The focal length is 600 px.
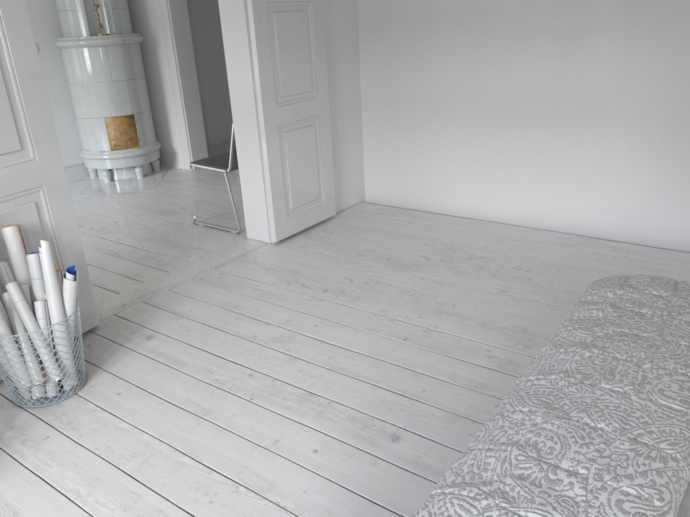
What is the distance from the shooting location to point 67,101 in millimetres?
5804

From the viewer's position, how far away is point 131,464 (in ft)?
6.73

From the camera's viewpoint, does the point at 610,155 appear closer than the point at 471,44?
Yes

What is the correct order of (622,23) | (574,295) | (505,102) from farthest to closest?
(505,102)
(622,23)
(574,295)

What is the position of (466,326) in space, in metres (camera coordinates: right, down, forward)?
(0.57, 0.33, 2.82)

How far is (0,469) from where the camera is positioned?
2064 millimetres

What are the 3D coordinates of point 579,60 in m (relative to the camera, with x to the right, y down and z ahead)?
(1.39, -1.17, 3.56)

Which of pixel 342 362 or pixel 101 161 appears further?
pixel 101 161

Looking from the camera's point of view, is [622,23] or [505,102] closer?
[622,23]

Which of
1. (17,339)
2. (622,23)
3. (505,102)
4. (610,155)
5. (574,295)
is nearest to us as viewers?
(17,339)

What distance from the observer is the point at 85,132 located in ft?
18.7

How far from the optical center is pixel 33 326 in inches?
93.6

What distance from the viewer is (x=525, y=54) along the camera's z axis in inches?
147

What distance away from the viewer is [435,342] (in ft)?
8.84

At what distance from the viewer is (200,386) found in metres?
2.47

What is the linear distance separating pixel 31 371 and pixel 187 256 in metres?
1.60

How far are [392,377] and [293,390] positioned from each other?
1.34ft

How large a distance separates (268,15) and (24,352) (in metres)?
2.30

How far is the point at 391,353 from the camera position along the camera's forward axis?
2.63 meters

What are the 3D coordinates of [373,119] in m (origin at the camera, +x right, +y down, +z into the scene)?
(0.22, -1.04, 4.54)

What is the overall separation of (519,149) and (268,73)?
1.70 meters

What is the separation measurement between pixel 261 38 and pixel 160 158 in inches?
128

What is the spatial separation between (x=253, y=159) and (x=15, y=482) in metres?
2.36
